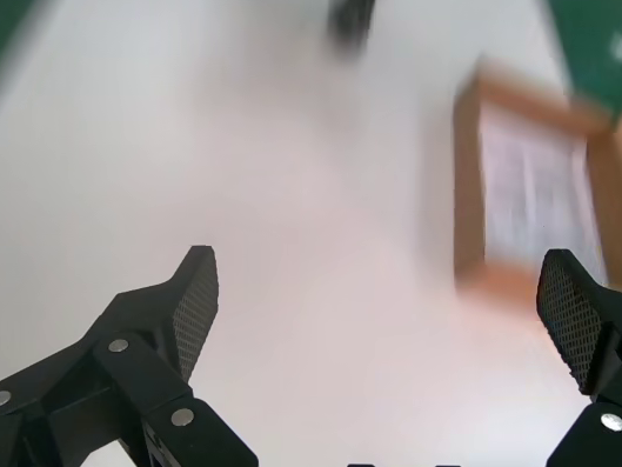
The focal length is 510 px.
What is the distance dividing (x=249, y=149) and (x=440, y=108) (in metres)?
0.210

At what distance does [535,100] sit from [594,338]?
1.535 ft

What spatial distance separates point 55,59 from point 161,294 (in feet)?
1.406

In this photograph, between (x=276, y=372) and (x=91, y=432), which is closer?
(x=91, y=432)

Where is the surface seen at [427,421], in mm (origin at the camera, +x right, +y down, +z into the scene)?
(83, 133, 358)

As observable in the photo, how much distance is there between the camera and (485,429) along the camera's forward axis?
361 mm

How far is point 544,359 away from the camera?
1.305ft

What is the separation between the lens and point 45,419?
0.295ft

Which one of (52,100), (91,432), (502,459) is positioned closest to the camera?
(91,432)

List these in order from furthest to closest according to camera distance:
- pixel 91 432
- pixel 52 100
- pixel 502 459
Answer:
pixel 52 100 → pixel 502 459 → pixel 91 432

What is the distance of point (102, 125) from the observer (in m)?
0.439

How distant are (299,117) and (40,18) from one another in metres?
0.254

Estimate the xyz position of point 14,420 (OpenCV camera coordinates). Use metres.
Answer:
(-0.047, 0.030, 0.084)

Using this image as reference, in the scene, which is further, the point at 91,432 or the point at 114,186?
the point at 114,186

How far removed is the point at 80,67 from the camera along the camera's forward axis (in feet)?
1.535

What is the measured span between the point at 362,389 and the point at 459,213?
0.597 feet

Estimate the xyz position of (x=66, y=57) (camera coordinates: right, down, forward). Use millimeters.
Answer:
(-216, -157, 470)

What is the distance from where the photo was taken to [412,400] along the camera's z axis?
0.363 metres

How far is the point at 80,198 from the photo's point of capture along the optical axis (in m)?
0.402

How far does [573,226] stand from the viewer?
47.4 cm

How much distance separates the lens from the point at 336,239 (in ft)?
1.385

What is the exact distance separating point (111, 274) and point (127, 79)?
19.4 centimetres

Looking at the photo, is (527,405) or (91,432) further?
(527,405)
